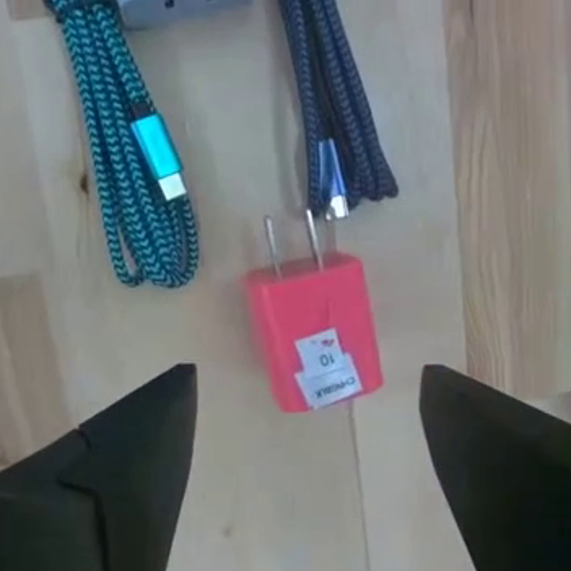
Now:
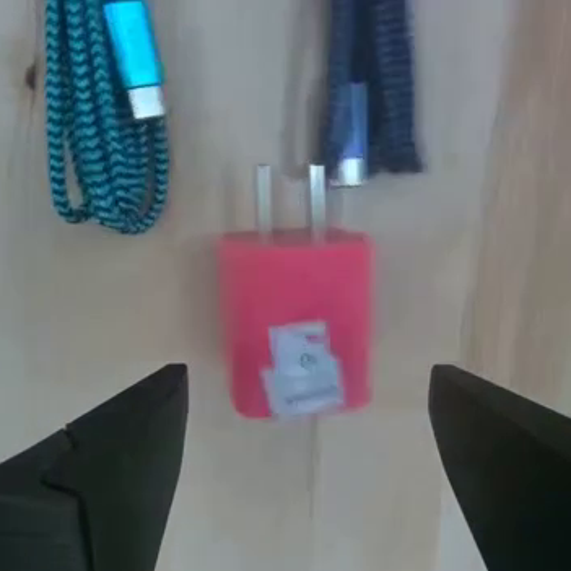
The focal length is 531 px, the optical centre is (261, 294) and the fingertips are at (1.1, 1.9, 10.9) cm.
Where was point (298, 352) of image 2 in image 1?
[317, 355]
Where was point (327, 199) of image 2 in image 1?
[324, 230]
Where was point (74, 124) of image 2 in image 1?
[121, 214]
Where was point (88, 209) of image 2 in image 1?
[142, 274]
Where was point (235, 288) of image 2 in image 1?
[262, 315]
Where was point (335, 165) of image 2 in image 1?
[325, 204]
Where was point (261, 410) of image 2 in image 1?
[300, 406]
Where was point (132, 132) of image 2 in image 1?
[165, 209]
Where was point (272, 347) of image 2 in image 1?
[300, 355]
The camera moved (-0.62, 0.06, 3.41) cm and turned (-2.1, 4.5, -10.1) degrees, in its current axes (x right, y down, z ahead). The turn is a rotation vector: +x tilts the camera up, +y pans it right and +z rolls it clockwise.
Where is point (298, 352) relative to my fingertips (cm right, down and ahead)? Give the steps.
Same point in image 1: (317, 355)
Lens distortion: small
With the camera's turn undone = (317, 355) rotated by (2.1, -4.5, 10.1) degrees = (265, 340)
Parallax in x = 265 - 298 = -33 px
Pixels from centre = 265 - 261 = 4 px
Depth = (focal length * move right - pixels from centre * move ahead) / parallax = (531 * (-0.62) - 4 * 3.41) / (-33) = (-329.22 - 13.64) / (-33) = -342.86 / (-33) = 10.4 cm
Right of the camera = (x - centre x) * depth / focal length = (298 - 261) * 10.4 / 531 = 0.7 cm
Down from the camera = (y - centre y) * depth / focal length = (352 - 294) * 10.4 / 531 = 1.1 cm
Offset = (right, down, depth) - fingertips = (0.7, 1.1, 10.4) - (1.1, 1.9, 10.9) = (-0.4, -0.8, -0.5) cm
If I closed now, would that point be between the fingertips? yes
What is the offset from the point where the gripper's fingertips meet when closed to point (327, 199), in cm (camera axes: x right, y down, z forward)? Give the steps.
Same point in image 1: (324, 230)
Lens distortion: small
With the camera's turn undone = (324, 230) rotated by (2.1, -4.5, 10.1) degrees = (294, 219)
Parallax in x = 294 - 327 = -33 px
Pixels from centre = 294 - 261 = 33 px
Depth = (focal length * move right - pixels from centre * move ahead) / parallax = (531 * (-0.62) - 33 * 3.41) / (-33) = (-329.22 - 112.53) / (-33) = -441.75 / (-33) = 13.4 cm
Right of the camera = (x - centre x) * depth / focal length = (327 - 261) * 13.4 / 531 = 1.7 cm
Down from the camera = (y - centre y) * depth / focal length = (199 - 294) * 13.4 / 531 = -2.4 cm
Offset = (right, down, depth) - fingertips = (1.7, -2.4, 13.4) - (1.1, 1.9, 10.9) = (0.6, -4.3, 2.5) cm
If I closed now, would that point be between the fingertips? no
